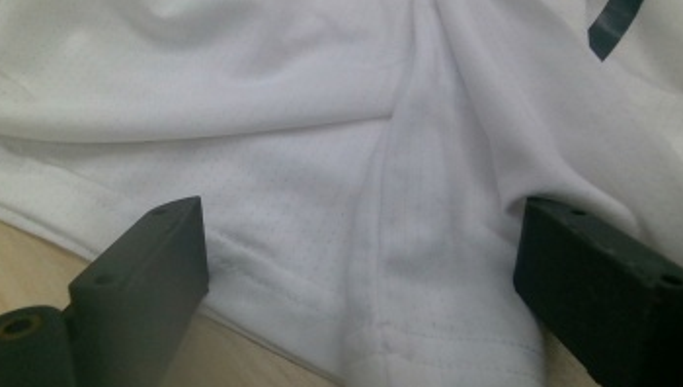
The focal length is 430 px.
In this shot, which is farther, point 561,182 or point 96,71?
point 96,71

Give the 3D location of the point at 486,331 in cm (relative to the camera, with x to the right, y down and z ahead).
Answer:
(2.9, 2.8, 8.7)

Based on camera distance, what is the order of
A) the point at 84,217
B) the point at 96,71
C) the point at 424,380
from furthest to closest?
1. the point at 96,71
2. the point at 84,217
3. the point at 424,380

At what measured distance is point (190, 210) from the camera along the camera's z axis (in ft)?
0.281

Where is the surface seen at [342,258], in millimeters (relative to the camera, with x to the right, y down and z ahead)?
(0, 15, 96)

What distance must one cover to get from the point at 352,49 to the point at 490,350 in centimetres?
10.2

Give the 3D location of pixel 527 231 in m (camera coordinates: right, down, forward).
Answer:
(0.038, 0.008, 0.089)

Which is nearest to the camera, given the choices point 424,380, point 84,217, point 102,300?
point 102,300

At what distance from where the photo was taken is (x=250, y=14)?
14.6 centimetres

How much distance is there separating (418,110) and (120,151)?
89mm

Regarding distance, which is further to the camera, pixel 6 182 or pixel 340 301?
pixel 6 182

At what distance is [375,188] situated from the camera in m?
0.101

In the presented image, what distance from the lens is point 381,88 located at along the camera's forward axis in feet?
0.406

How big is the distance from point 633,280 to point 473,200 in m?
0.039

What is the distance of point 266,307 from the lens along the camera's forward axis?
0.105 meters

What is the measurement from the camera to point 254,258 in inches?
3.76

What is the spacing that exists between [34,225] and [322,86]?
92mm

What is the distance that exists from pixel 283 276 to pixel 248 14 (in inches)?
3.84

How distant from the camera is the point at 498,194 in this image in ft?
0.328

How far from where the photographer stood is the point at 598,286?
7.2 cm

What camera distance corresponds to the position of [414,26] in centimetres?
13.6

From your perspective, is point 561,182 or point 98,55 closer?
point 561,182
